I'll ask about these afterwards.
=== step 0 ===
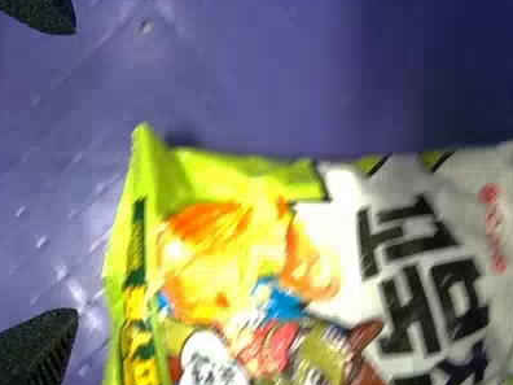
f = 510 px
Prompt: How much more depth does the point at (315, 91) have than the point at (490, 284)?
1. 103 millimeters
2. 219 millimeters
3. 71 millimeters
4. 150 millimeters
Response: 3.

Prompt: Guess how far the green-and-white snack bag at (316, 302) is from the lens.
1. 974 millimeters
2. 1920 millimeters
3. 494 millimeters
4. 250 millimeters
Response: 4.

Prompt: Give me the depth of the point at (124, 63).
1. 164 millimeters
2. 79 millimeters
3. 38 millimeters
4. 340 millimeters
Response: 4.

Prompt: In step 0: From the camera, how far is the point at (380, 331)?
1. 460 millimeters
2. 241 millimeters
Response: 2.

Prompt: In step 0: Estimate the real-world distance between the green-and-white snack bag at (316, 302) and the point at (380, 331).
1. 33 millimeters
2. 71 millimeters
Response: 1.

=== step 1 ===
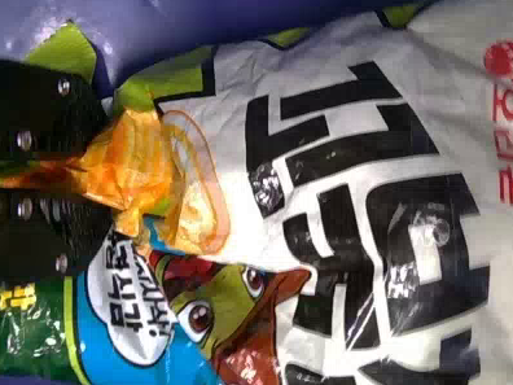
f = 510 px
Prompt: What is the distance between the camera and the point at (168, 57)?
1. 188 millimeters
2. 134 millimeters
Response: 1.

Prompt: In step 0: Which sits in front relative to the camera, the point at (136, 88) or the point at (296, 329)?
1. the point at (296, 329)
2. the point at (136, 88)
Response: 1.

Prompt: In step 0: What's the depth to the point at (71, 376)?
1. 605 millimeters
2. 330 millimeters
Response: 2.

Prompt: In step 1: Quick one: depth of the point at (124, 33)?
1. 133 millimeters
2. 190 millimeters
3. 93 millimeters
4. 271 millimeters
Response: 2.

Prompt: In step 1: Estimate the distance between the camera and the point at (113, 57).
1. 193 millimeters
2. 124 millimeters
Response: 1.

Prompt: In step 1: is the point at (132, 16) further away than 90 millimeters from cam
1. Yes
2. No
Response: 1.

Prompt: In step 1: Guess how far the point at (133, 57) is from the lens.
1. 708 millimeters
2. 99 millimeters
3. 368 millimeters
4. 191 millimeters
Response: 4.

